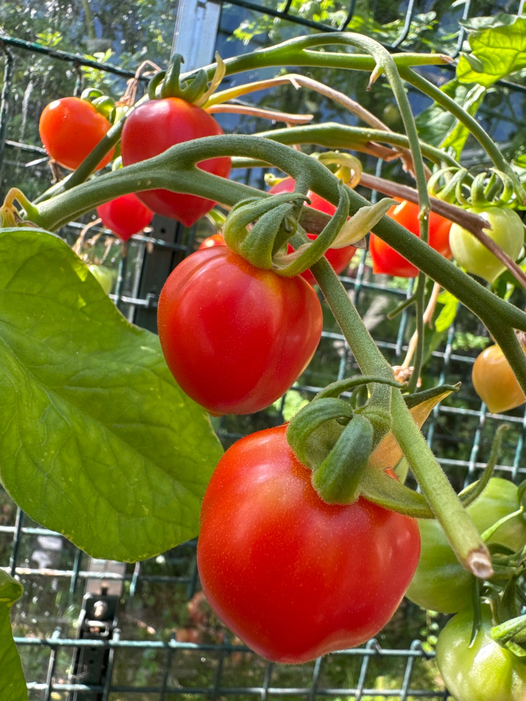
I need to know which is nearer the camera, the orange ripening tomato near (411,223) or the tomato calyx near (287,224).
the tomato calyx
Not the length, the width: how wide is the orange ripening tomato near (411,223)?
33 mm
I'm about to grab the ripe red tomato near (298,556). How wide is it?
45 mm
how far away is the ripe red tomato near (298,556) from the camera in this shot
184 mm
